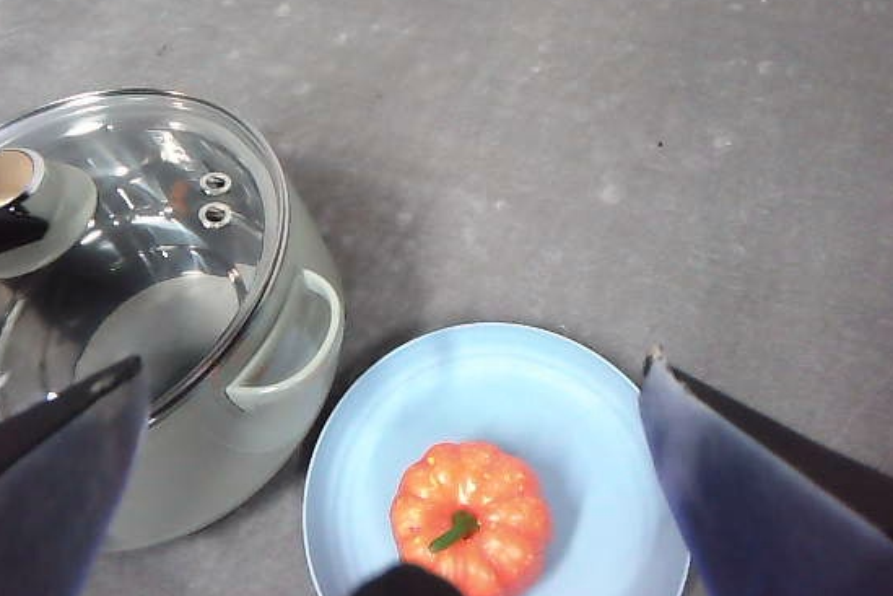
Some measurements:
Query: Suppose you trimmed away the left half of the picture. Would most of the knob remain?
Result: no
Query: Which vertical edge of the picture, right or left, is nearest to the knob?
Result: left
